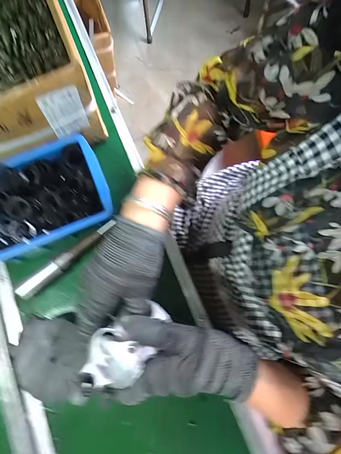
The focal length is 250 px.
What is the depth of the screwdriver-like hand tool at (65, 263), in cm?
36.9
